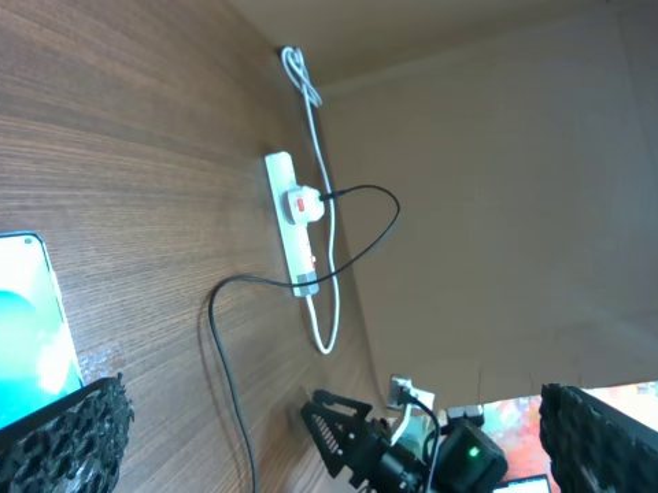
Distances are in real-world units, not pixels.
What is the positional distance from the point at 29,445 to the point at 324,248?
2.421 ft

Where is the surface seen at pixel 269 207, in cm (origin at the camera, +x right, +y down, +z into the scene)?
(-7.9, -5.2, 59.6)

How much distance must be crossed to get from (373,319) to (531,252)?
362mm

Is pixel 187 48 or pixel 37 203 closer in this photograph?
pixel 37 203

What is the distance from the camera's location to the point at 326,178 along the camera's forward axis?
3.051 ft

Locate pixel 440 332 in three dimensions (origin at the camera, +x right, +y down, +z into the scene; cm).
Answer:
(24.4, 18.7, 96.2)

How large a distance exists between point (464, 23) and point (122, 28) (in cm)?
65.1

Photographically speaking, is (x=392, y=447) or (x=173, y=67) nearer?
(x=173, y=67)

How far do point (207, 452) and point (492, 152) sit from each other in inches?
30.53

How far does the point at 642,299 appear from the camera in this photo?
0.863 meters

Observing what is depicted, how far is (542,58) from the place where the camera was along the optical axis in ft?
2.781

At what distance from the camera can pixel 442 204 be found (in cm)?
93.0

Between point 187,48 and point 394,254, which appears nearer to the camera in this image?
point 187,48

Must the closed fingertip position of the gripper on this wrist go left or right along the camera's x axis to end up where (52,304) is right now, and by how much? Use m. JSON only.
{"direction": "left", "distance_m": 0.150}

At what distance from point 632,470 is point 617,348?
3.277 feet

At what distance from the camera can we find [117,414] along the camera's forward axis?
0.094 m

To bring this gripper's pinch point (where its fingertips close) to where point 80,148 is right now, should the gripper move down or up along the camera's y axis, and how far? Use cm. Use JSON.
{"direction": "up", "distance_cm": 9.8}

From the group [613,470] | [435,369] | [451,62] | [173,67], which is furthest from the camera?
[435,369]

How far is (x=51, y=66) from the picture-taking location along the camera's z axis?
28.5cm

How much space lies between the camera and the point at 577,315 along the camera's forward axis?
0.895 meters

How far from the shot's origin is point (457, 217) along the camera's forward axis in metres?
0.925

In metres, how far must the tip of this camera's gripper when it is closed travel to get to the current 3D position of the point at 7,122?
0.255

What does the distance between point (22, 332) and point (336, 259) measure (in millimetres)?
673

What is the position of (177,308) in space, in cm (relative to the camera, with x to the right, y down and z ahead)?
(-12.0, 5.0, 35.8)

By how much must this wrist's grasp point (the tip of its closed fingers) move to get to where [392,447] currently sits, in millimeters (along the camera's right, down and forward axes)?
(68, 187, 390)

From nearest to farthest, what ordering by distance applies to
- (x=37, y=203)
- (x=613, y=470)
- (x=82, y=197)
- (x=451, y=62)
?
(x=613, y=470), (x=37, y=203), (x=82, y=197), (x=451, y=62)

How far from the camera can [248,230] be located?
518mm
